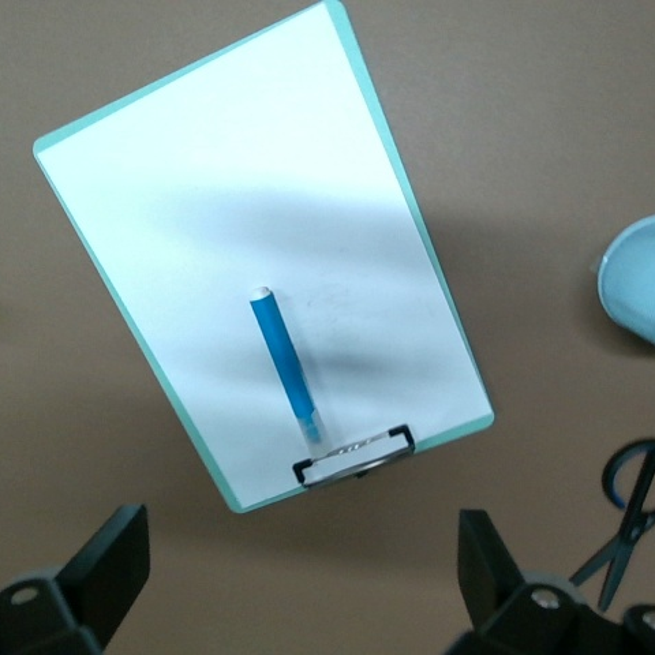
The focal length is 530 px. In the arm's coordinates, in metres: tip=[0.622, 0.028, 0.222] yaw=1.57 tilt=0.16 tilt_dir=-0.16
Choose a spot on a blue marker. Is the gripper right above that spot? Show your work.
Blue marker: at (265, 307)
Going straight down, the gripper lands at: (332, 329)
Error right in the image ≈ -0.045 m
Error up in the image ≈ 0.019 m
Image right, in the arm's axes = (cos(yaw), sin(yaw)) = (cos(1.57), sin(1.57)) = (0.001, 1.000)
Image up, in the arm's axes = (-sin(yaw), cos(yaw)) = (-1.000, 0.001)
Move = error right × image right + error up × image up = -0.045 × (0.001, 1.000) + 0.019 × (-1.000, 0.001) = (-0.019, -0.045) m
New position = tip + move = (0.622, 0.028) + (-0.019, -0.045) = (0.603, -0.017) m
Distance to move = √((-0.019)² + (-0.045)²) = 0.049 m
Lined up (within 0.02 m)? 0.049 ≥ 0.02, so no
